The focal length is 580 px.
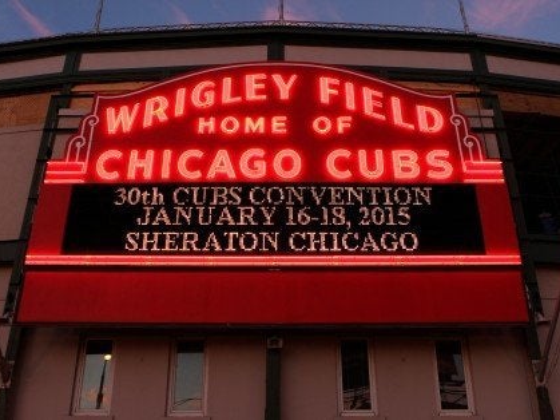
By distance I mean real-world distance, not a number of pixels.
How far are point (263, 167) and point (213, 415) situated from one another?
4643 millimetres

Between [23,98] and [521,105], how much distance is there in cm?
1191

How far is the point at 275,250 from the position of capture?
10392 mm

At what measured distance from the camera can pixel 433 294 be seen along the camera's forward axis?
10.1 m

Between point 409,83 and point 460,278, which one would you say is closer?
point 460,278

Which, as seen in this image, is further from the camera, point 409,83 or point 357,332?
point 409,83

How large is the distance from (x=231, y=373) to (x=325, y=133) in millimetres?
5081

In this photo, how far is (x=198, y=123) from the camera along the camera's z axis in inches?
478

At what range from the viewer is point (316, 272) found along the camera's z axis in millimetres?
10253

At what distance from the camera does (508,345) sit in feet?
35.2

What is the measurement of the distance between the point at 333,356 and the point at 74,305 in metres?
4.67

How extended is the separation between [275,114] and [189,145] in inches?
75.5

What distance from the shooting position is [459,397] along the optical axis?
10.4m

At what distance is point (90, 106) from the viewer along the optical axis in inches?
523

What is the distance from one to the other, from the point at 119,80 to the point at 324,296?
289 inches

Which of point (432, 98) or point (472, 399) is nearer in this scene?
point (472, 399)

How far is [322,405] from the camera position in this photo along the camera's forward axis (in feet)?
33.6

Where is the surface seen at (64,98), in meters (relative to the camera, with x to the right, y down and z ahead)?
(-4.89, -2.53, 13.25)

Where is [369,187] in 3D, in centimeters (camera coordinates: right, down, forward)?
(171, -42, 1106)

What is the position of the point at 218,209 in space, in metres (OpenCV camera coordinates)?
(-1.15, -0.01, 10.85)

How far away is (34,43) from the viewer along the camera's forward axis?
14.4m
